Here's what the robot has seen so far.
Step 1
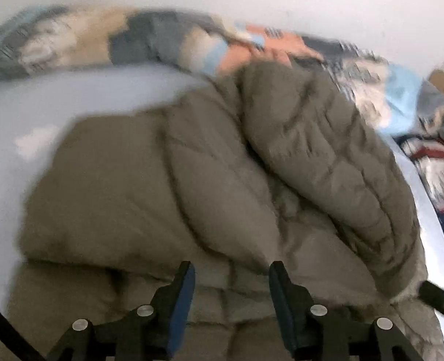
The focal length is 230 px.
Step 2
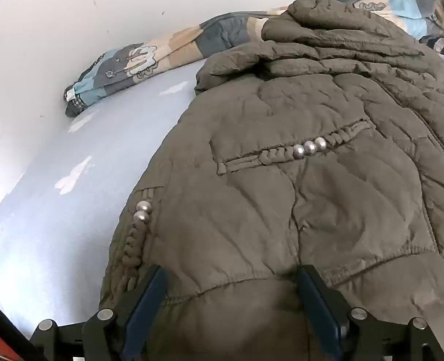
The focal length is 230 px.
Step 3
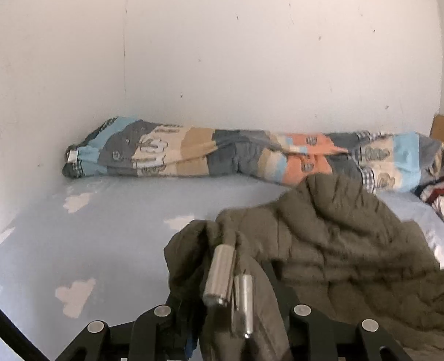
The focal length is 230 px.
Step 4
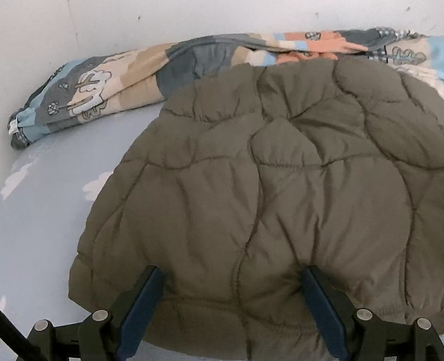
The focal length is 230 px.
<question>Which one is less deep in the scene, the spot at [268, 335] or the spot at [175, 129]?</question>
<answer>The spot at [268, 335]</answer>
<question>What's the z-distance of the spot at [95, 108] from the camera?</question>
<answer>20.6 inches</answer>
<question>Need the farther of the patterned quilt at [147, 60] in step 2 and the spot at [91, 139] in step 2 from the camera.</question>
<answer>The patterned quilt at [147, 60] in step 2</answer>
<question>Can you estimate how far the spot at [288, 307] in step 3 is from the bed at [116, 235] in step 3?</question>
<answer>19.9 inches</answer>
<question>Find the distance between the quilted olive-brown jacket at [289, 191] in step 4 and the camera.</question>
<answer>5.0 inches</answer>
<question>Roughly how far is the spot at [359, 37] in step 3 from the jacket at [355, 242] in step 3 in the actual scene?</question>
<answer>47.0 inches</answer>
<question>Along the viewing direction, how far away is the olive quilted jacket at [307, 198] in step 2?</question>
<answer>5.2 inches</answer>
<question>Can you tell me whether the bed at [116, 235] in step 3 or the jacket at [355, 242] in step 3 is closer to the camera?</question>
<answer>The jacket</answer>
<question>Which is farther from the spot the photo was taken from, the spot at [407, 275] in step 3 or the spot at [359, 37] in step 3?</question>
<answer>The spot at [359, 37] in step 3</answer>
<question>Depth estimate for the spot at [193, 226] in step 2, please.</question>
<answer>5.2 inches</answer>
